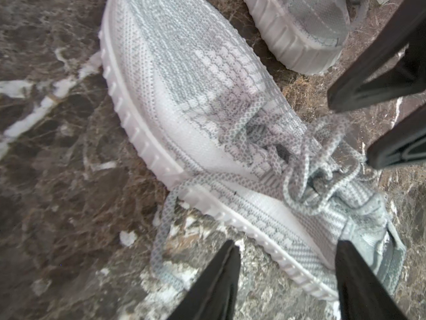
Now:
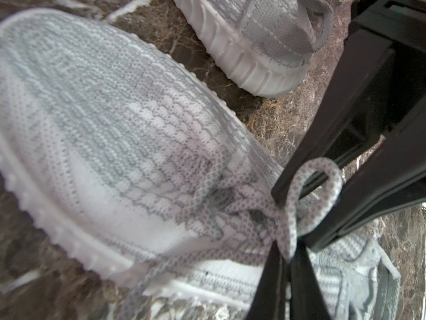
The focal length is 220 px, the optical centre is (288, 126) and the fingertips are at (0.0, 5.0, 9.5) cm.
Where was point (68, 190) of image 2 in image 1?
[150, 98]
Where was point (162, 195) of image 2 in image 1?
[211, 120]
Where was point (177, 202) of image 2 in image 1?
[221, 126]
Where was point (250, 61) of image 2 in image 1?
[291, 35]
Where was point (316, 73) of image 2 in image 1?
[347, 63]
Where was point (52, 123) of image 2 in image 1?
[147, 48]
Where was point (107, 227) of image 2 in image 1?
[170, 133]
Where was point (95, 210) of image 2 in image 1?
[165, 116]
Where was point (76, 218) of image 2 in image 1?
[151, 122]
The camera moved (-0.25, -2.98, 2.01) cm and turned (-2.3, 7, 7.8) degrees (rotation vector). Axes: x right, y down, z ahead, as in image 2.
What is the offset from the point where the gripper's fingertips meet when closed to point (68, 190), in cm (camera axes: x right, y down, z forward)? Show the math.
In image 1: (150, 98)
Lens distortion: small
With the camera's turn undone = (150, 98) rotated by (2.3, -7, -7.8) degrees = (105, 109)
Parallax in y = 109 − 190 = -81 px
Pixels from centre = 109 − 126 = -17 px
Depth = (focal length × move down − pixels from centre × move ahead) / parallax = (220 × (-2.98) − (-17) × 2.01) / (-81) = (-655.6 − (-34.17)) / (-81) = -621.43 / (-81) = 7.7 cm
Right of the camera = (x − centre x) × depth / focal length = (68 − 288) × 7.7 / 220 = -7.7 cm
Down from the camera = (y − centre y) × depth / focal length = (190 − 126) × 7.7 / 220 = 2.2 cm
Offset = (right, down, depth) − fingertips = (-7.7, 2.2, 7.7) − (0.0, 5.0, 9.5) = (-7.7, -2.8, -1.8) cm
Is that point where the fingertips would close? no
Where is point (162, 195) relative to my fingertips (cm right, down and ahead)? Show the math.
In image 1: (211, 120)
Lens distortion: small
With the camera's turn undone = (211, 120) rotated by (2.3, -7, -7.8) degrees = (179, 124)
Parallax in y = 124 − 195 = -71 px
Pixels from centre = 124 − 126 = -2 px
Depth = (focal length × move down − pixels from centre × move ahead) / parallax = (220 × (-2.98) − (-2) × 2.01) / (-71) = (-655.6 − (-4.02)) / (-71) = -651.58 / (-71) = 9.2 cm
Right of the camera ≈ -5.2 cm
Down from the camera ≈ 2.7 cm
Offset = (right, down, depth) − fingertips = (-5.2, 2.7, 9.2) − (0.0, 5.0, 9.5) = (-5.2, -2.3, -0.3) cm
Is that point where the fingertips would close? no
